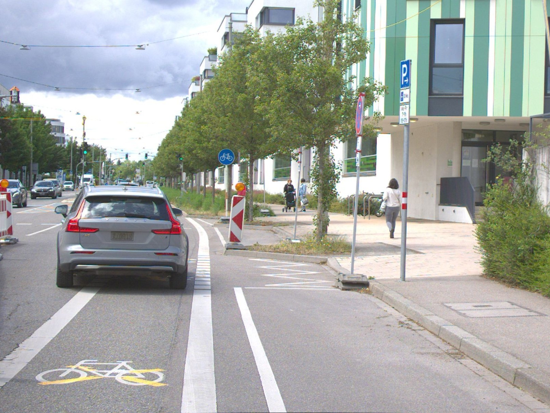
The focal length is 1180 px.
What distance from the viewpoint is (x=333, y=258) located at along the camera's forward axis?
2386 cm

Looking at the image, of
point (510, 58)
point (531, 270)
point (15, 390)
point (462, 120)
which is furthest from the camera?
point (462, 120)

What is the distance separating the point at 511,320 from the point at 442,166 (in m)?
31.4

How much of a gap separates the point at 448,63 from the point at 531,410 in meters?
31.8

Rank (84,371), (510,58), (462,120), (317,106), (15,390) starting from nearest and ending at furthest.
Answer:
(15,390)
(84,371)
(317,106)
(510,58)
(462,120)

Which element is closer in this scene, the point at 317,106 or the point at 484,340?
the point at 484,340

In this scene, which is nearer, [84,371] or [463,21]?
[84,371]

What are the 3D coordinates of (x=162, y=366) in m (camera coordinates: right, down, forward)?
(-0.98, 1.38, 10.24)

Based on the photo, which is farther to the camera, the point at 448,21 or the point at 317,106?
the point at 448,21

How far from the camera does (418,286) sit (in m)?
17.2

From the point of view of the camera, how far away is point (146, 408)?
8437 mm

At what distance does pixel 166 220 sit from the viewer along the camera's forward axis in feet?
57.8

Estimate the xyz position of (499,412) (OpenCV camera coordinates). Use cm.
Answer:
(159, 144, 828)

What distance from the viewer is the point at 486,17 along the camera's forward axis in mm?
38721

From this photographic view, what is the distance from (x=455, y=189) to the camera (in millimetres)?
42786

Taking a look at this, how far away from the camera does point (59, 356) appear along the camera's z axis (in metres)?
10.7

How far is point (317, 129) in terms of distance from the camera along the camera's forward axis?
84.0ft

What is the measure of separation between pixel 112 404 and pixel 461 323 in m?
5.49

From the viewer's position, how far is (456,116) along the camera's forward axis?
4050cm

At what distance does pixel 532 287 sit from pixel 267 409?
8.74 metres

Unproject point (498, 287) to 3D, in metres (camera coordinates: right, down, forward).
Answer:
(3.21, 1.15, 16.91)

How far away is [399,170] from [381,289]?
3493cm

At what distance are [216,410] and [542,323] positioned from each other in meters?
5.44
